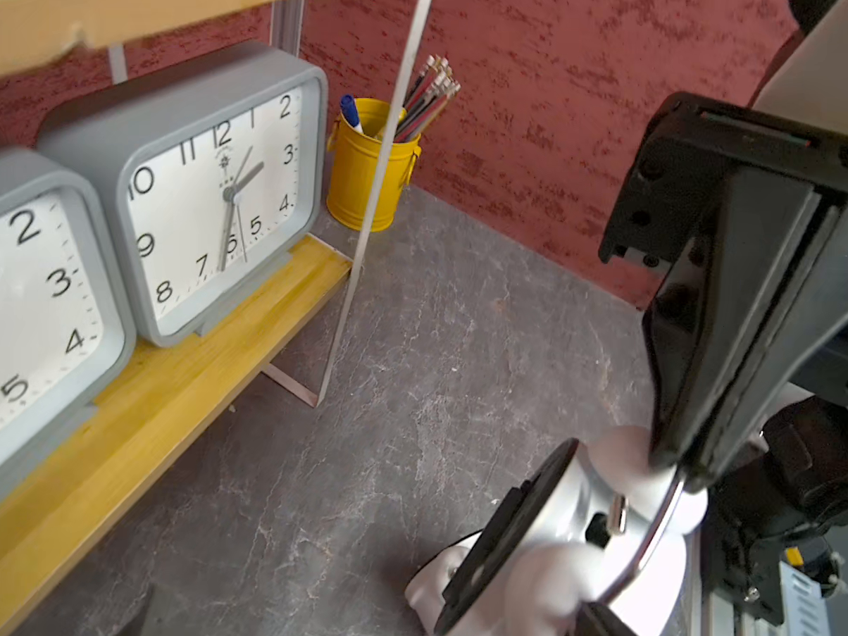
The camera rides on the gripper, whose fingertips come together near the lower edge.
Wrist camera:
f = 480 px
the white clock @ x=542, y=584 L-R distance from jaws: right: 4.5 cm
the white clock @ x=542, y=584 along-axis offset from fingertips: 2.4 cm
